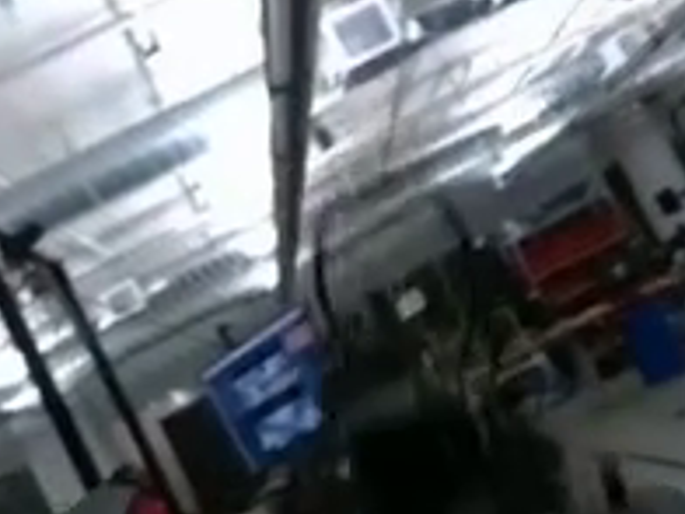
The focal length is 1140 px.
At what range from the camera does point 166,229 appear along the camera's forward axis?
505.7 centimetres

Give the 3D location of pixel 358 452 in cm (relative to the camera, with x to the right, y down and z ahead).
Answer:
(0.6, 9.1, 52.2)

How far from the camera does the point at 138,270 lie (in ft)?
16.795

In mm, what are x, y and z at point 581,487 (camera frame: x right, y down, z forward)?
(110, 107, 524)

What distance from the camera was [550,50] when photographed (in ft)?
17.592

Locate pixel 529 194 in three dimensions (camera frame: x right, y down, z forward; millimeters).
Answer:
(885, -293, 5533)

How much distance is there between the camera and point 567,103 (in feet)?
17.930

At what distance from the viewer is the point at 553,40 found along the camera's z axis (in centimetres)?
536.9

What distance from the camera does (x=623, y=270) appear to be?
5540mm

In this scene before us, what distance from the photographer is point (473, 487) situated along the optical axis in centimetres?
51.6

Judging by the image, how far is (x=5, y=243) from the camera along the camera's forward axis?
2.218m

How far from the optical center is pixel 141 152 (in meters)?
4.899
